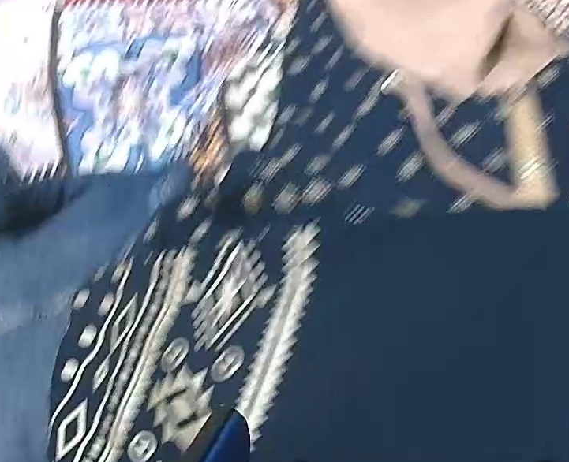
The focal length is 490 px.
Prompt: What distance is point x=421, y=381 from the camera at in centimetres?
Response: 17.3 cm

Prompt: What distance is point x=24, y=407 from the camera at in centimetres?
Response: 24.4 cm

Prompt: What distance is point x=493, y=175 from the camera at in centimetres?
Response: 20.5 cm

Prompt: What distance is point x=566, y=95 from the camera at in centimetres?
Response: 19.9 cm

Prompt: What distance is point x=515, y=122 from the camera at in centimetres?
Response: 21.3 cm

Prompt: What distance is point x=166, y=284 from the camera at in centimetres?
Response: 23.6 cm

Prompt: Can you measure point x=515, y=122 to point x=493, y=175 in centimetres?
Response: 3.4 cm

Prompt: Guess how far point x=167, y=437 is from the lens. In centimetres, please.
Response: 18.7 cm

